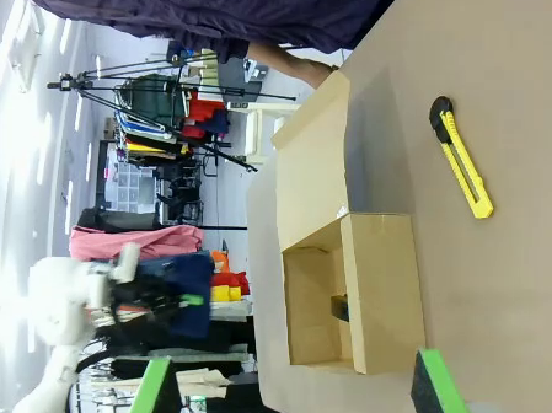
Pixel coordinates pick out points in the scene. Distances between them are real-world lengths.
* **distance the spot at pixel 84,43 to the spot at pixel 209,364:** 5.17 meters
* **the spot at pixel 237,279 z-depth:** 2.25 meters
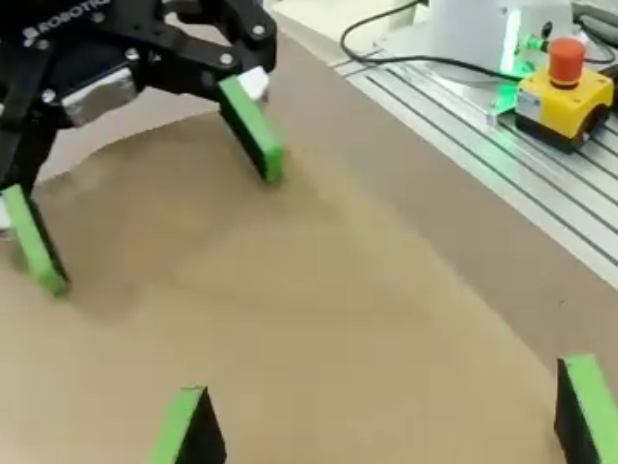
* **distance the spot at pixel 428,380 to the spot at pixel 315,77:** 0.34 meters
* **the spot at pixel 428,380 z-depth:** 0.17 meters
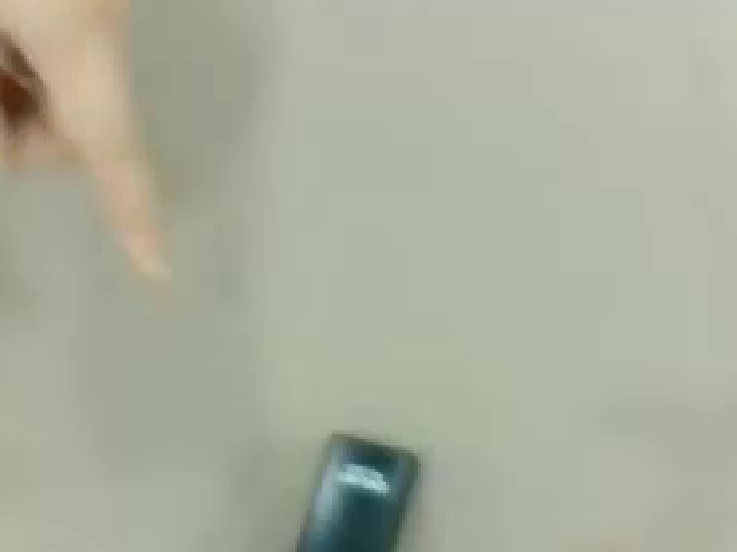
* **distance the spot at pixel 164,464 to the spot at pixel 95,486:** 0.03 meters
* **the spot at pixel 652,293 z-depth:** 0.36 meters
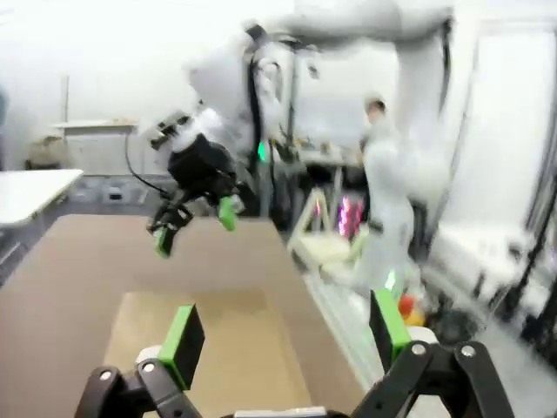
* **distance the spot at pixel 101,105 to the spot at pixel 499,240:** 4.03 meters
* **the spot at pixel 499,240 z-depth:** 1.03 meters
